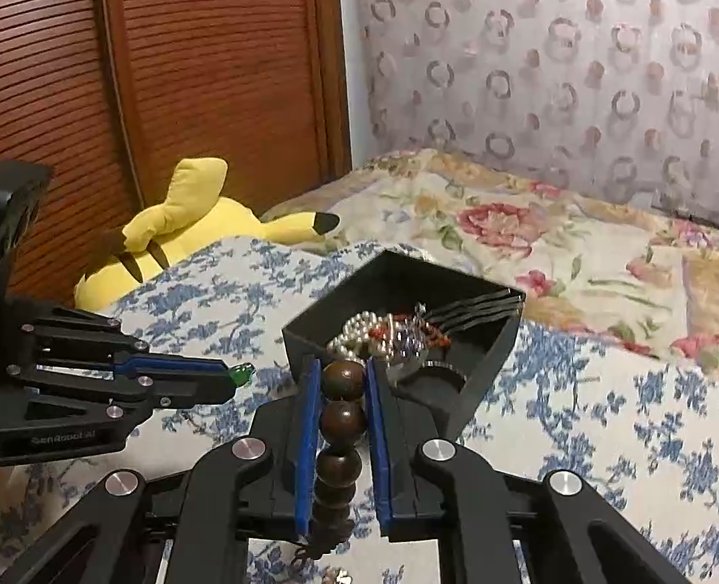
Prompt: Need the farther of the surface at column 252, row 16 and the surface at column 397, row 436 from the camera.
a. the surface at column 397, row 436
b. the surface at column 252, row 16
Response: b.

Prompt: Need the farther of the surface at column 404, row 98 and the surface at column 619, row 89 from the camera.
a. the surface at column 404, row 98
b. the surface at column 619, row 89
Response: a.

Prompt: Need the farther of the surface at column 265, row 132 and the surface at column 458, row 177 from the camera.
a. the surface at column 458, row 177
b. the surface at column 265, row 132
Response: a.

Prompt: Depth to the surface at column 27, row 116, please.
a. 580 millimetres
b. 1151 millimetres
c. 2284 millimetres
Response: a.

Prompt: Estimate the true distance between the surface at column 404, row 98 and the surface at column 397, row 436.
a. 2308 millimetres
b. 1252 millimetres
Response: a.

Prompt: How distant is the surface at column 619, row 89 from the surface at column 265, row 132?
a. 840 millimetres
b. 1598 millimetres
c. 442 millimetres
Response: b.

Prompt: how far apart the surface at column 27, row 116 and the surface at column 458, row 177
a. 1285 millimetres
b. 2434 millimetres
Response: a.

